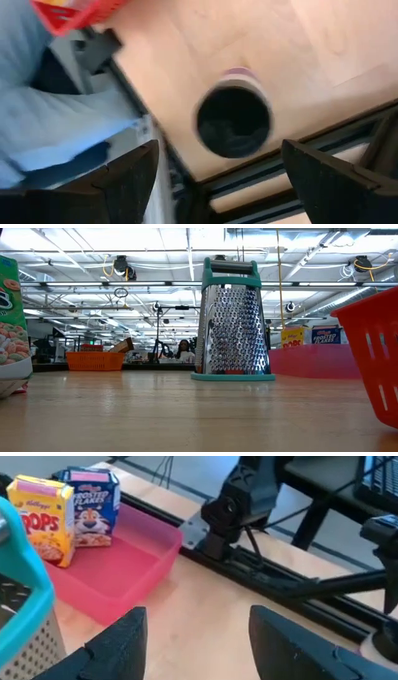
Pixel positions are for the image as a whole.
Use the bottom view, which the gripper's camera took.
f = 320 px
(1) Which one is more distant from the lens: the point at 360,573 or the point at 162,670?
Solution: the point at 360,573
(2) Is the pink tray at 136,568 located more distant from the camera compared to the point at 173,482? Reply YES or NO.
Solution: NO
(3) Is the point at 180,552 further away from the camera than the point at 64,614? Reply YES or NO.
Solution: YES
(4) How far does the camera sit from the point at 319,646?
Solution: roughly 7.7 cm
